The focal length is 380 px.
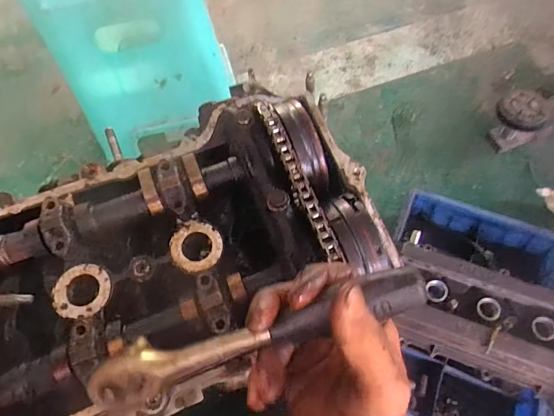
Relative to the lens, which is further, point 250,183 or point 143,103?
point 143,103

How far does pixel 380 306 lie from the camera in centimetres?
18.8

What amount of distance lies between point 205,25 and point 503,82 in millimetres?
811

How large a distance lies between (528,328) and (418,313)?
6.77 inches

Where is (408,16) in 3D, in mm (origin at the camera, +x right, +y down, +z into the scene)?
(429, -622, 1218)

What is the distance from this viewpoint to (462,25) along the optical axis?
1150 mm

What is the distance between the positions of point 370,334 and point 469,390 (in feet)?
2.29

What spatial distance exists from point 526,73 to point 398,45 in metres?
0.38

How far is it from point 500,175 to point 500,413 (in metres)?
0.51

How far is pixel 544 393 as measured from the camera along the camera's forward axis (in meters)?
0.56

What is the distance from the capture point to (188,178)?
307 millimetres

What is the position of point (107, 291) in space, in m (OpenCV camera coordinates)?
(-0.126, 0.063, 0.299)

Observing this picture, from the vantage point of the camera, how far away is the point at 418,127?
3.164 feet

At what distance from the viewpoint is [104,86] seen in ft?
2.69

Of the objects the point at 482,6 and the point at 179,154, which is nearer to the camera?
the point at 179,154

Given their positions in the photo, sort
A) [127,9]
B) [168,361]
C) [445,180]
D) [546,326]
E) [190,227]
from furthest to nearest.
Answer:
[445,180] → [127,9] → [546,326] → [190,227] → [168,361]

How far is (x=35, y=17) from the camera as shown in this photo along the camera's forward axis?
0.69m

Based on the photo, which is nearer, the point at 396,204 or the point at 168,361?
the point at 168,361

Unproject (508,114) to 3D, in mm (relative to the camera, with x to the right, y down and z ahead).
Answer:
(505, -205, 802)

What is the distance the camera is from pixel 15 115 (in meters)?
1.11

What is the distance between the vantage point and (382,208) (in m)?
0.92

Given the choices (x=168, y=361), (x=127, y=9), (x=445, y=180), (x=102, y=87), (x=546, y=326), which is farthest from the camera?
(x=445, y=180)

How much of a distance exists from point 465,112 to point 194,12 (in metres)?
0.70
